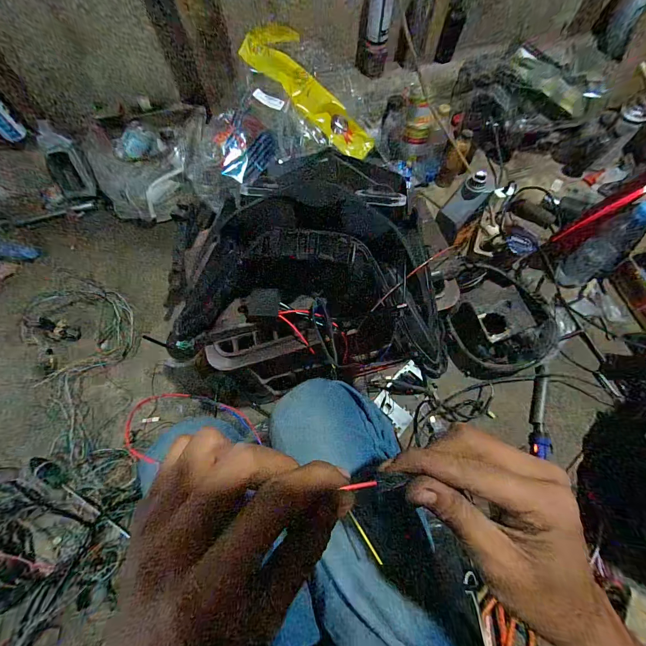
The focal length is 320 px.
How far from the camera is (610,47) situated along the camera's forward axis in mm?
1061

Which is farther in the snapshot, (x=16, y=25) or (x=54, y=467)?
(x=16, y=25)

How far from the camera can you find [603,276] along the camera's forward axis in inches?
30.76

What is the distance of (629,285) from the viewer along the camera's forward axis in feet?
2.458

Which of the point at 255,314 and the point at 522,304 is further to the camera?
the point at 522,304

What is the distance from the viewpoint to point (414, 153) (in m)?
0.928

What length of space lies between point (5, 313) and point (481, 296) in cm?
141.2

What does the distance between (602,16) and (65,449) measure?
6.679 feet

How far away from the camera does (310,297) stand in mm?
483

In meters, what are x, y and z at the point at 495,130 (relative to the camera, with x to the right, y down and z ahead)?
(0.519, -0.578, 0.963)

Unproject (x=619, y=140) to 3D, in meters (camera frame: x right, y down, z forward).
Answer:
(0.792, -0.487, 0.855)

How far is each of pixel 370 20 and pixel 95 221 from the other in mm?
1039

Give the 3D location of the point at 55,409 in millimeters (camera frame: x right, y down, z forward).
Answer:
(-635, 205, 761)

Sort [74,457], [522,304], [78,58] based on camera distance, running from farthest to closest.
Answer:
[78,58], [74,457], [522,304]

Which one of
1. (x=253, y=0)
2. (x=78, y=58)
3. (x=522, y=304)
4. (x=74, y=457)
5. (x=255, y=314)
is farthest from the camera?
(x=78, y=58)

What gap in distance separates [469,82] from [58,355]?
147.9 centimetres

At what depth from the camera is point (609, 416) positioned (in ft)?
2.196

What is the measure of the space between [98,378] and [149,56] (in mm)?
904

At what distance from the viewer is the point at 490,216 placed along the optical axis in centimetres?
81.0

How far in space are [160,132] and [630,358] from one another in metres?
1.438

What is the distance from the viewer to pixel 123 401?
780mm

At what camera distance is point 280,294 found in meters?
0.485
